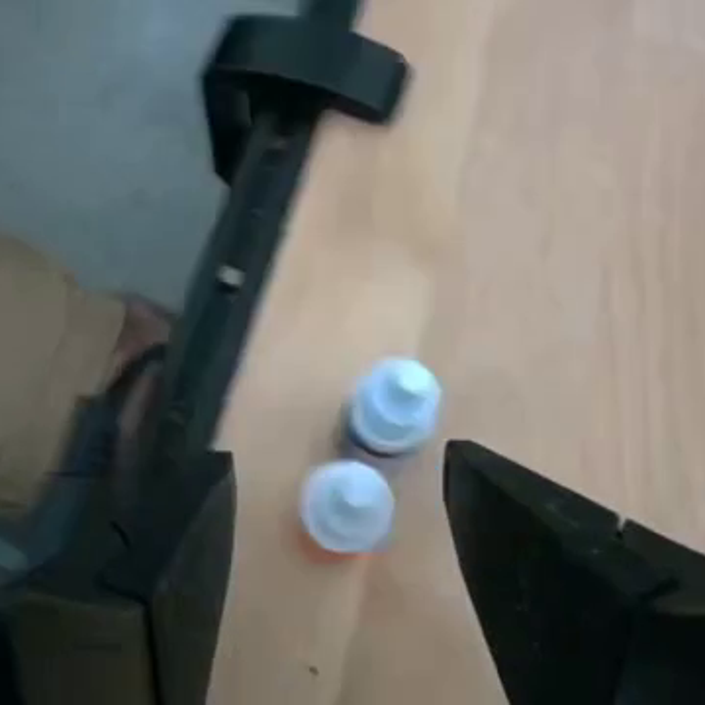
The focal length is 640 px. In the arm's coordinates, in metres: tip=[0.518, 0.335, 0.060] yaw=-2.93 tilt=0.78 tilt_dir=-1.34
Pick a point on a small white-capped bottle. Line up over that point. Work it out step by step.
Small white-capped bottle: pixel (398, 394)
Where the gripper would land: (341, 469)
Offset right in the picture ≈ 0.011 m
Offset up in the picture ≈ 0.013 m
Picture right, in the arm's axes = (cos(yaw), sin(yaw)) = (cos(-2.93), sin(-2.93)) = (-0.978, -0.210)
Picture up, in the arm's axes = (-sin(yaw), cos(yaw)) = (0.210, -0.978)
Move = offset right × picture right + offset up × picture up = 0.011 × (-0.978, -0.210) + 0.013 × (0.210, -0.978) = (-0.008, -0.015) m
Goal = tip + move = (0.518, 0.335) + (-0.008, -0.015) = (0.510, 0.320) m
Distance to move = √((-0.008)² + (-0.015)²) = 0.017 m
Lined up before moving (within 0.02 m)? 0.017 < 0.02, so yes
